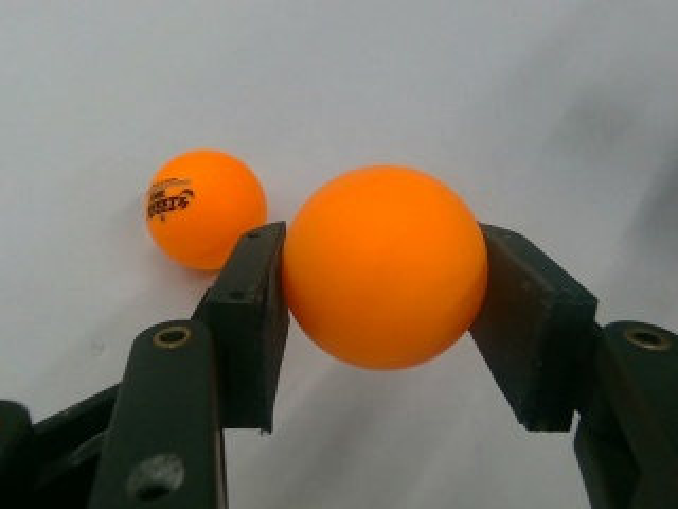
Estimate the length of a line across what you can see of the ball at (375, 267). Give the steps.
Actual span ≈ 3.6 cm
Opposite edges: (282, 267), (486, 267)
Apparent span = 486 - 282 = 204 px
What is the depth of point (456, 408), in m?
0.151
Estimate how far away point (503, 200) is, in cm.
19.6
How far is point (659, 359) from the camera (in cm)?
6.3
